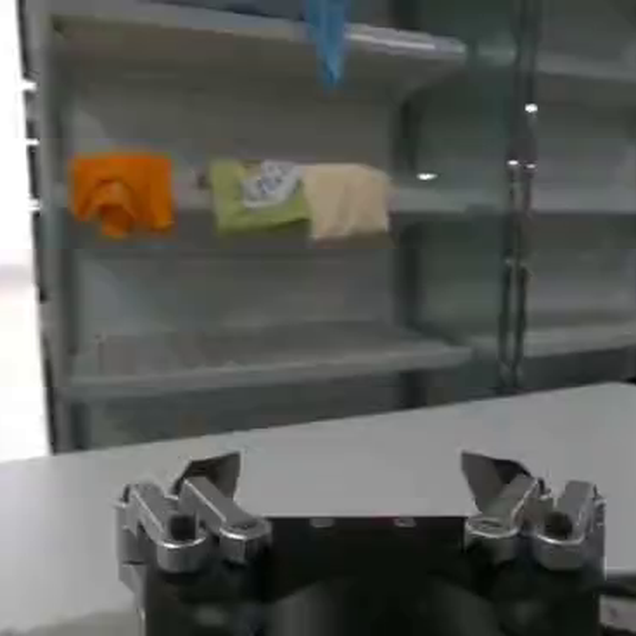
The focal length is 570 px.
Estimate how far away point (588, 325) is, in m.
1.68
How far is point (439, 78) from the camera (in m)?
1.45
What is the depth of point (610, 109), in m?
1.83
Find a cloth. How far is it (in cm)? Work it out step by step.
Position in the image: (121, 196)
Edges: (73, 195), (171, 195)
Span in pixels = 171 - 73 = 98 px
Real span ≈ 17.6 cm
Depth = focal length * real span / span in pixels = 570 * 17.6 / 98 = 102.4 cm
